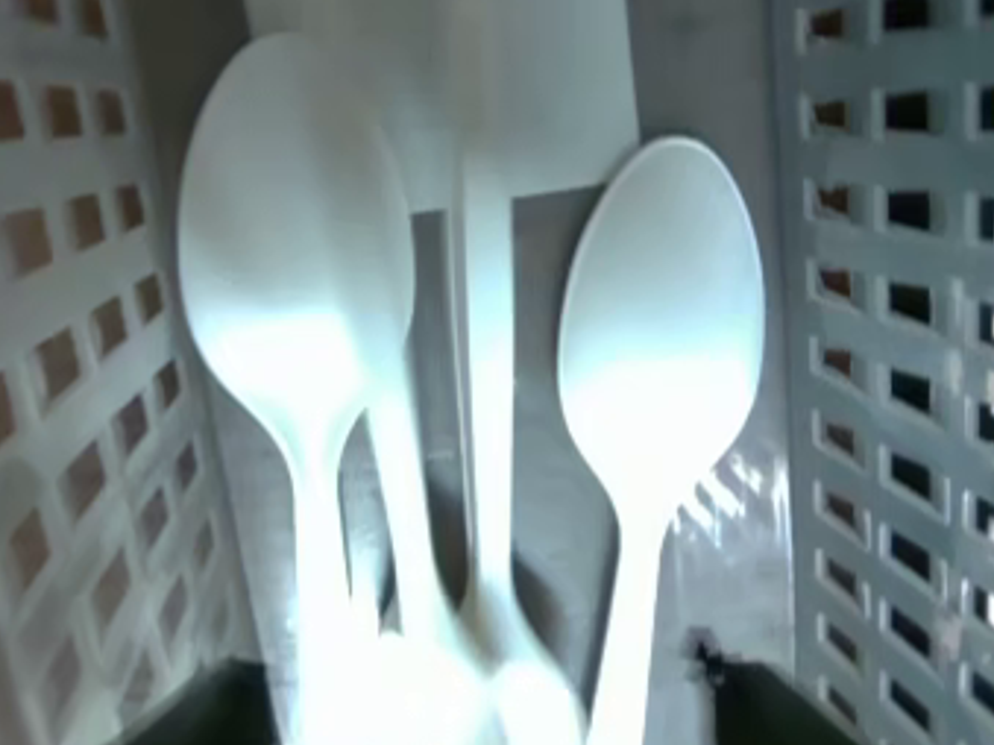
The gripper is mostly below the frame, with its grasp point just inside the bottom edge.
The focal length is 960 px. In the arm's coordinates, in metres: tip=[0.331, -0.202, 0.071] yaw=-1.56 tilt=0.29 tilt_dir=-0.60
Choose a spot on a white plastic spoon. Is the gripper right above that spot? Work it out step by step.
White plastic spoon: pixel (661, 318)
Going straight down, the gripper lands at: (406, 469)
Error right in the image: about 0.045 m
Error up in the image: about 0.028 m
Image right, in the arm's axes = (cos(yaw), sin(yaw)) = (cos(-1.56), sin(-1.56)) = (0.011, -1.000)
Image up, in the arm's axes = (-sin(yaw), cos(yaw)) = (1.000, 0.011)
Move = error right * image right + error up * image up = 0.045 * (0.011, -1.000) + 0.028 * (1.000, 0.011) = (0.028, -0.045) m
New position = tip + move = (0.331, -0.202) + (0.028, -0.045) = (0.359, -0.247) m
Length of the move = sqrt(0.028^2 + (-0.045)^2) = 0.053 m
Lined up (within 0.02 m)? 0.053 >= 0.02, so no
